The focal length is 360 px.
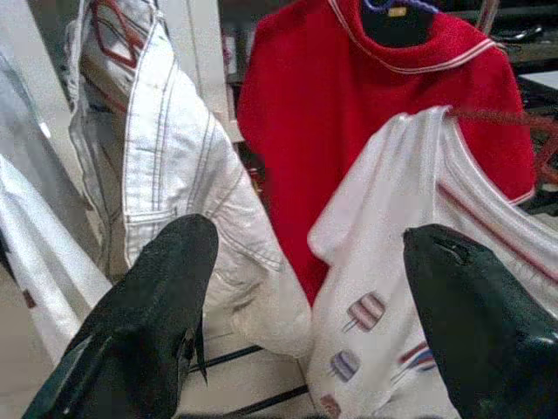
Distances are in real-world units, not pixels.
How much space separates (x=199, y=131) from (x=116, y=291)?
26.4 cm

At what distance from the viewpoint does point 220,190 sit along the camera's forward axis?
0.356 meters

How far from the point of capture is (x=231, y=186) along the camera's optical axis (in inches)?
13.69

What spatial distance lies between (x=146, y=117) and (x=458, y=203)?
0.292 metres

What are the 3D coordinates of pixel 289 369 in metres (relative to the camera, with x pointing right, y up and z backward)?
(0.017, -0.394, -0.870)

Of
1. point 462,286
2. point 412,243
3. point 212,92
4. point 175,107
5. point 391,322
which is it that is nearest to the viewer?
point 462,286

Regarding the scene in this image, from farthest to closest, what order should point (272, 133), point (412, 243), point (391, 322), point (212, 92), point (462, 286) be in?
point (212, 92), point (272, 133), point (391, 322), point (412, 243), point (462, 286)

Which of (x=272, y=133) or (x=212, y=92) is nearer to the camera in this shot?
(x=272, y=133)

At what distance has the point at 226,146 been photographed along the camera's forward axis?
0.324 m

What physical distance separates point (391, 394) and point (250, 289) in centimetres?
21.6

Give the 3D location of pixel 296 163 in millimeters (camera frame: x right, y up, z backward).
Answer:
(21, 72, -543)

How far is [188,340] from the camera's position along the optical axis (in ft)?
0.246

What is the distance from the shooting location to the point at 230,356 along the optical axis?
2.900ft

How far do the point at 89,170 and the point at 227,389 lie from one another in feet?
2.109

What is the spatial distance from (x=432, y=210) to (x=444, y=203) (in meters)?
0.012

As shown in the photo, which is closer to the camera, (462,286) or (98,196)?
(462,286)

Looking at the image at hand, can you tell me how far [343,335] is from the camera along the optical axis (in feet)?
1.526

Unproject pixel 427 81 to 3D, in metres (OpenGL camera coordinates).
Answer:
(0.176, 0.156, -0.421)

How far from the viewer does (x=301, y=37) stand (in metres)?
0.470

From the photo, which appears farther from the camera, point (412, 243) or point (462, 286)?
point (412, 243)

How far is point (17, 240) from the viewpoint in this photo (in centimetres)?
24.7

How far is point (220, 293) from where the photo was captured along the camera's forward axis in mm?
479

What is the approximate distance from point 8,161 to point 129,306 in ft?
0.807
